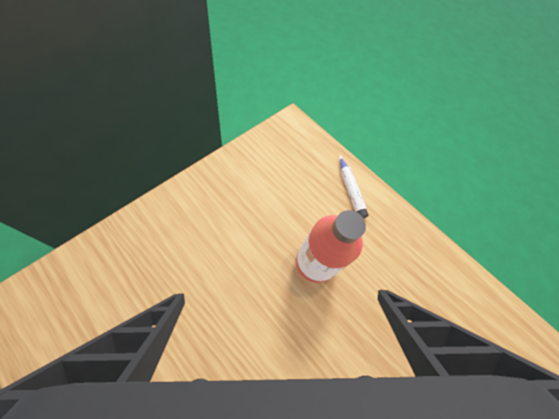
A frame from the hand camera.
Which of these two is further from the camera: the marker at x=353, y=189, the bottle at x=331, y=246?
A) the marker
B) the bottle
A
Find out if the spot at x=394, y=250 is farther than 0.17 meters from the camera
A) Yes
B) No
A
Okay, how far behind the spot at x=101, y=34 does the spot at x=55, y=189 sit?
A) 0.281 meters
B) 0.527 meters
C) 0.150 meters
C
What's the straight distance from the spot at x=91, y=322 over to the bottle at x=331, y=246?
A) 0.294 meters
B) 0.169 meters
A
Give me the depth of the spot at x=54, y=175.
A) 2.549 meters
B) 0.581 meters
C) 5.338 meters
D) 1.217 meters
B
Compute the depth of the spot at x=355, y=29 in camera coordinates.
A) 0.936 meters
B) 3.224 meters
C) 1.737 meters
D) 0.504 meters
C
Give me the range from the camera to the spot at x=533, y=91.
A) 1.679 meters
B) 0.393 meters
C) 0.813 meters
A
